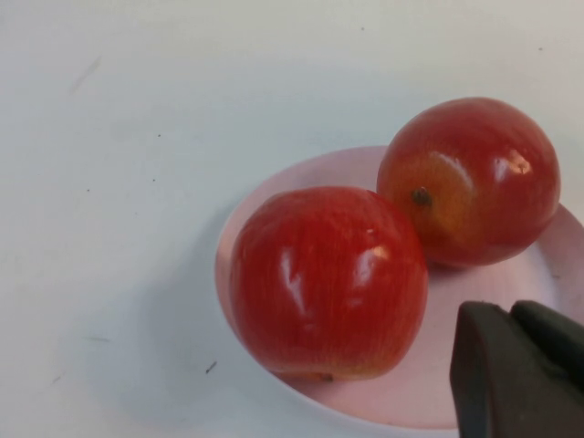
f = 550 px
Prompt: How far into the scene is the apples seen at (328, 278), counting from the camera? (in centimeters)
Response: Maybe 19 cm.

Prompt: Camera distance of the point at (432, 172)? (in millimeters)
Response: About 238 mm from the camera.

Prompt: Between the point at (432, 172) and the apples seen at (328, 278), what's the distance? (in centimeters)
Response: Somewhere around 8 cm.

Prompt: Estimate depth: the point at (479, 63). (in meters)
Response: About 0.45 m.

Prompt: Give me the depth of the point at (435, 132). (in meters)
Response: The point at (435, 132) sits about 0.24 m away.

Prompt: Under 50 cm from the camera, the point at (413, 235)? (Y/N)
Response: Y.

